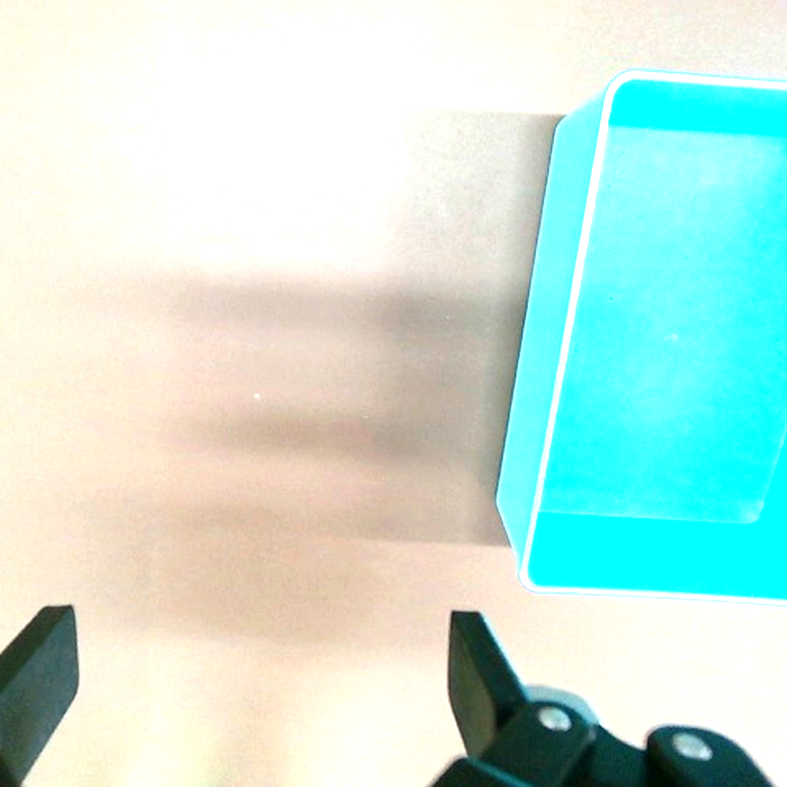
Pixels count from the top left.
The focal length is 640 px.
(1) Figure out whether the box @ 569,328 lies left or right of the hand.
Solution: right
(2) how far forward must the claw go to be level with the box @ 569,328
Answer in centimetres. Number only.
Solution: 22.7
